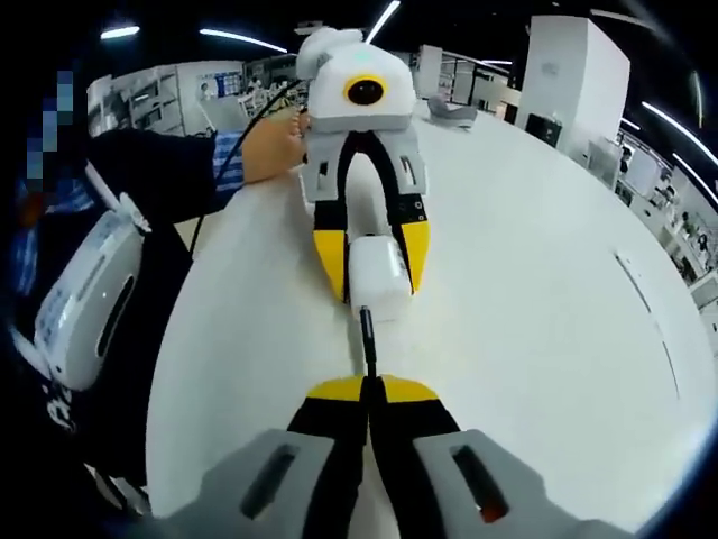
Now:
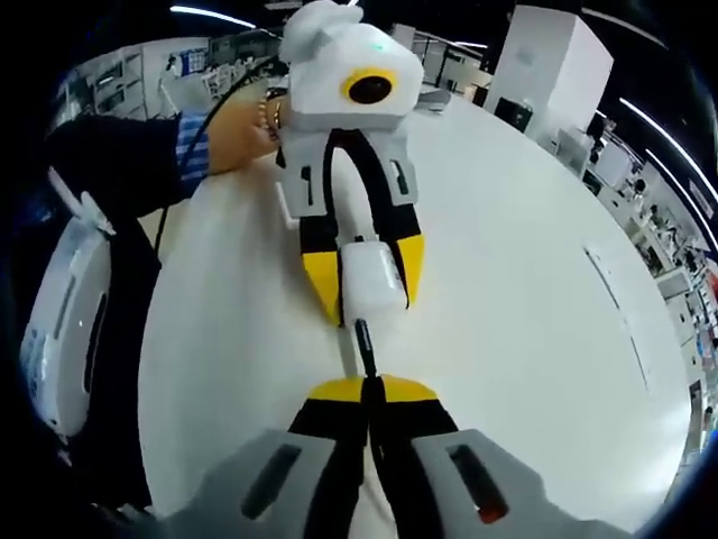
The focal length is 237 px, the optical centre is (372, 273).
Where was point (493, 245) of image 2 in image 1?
[511, 247]
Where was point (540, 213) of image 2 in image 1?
[564, 219]
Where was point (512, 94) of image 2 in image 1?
[540, 109]
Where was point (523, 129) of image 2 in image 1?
[554, 144]
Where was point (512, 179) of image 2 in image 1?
[536, 187]
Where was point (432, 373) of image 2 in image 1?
[436, 365]
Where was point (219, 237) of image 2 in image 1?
[247, 235]
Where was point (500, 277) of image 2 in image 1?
[518, 277]
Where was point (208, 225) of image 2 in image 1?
[238, 225]
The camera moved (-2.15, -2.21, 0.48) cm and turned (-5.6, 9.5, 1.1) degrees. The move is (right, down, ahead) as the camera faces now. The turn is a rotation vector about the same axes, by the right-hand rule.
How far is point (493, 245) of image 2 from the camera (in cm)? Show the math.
Same point in image 1: (511, 247)
Lens distortion: too large to triangulate
Estimated depth ~ 23.2 cm
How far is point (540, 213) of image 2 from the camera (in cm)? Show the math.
Same point in image 1: (564, 219)
Lens distortion: too large to triangulate
Estimated depth ~ 31.4 cm
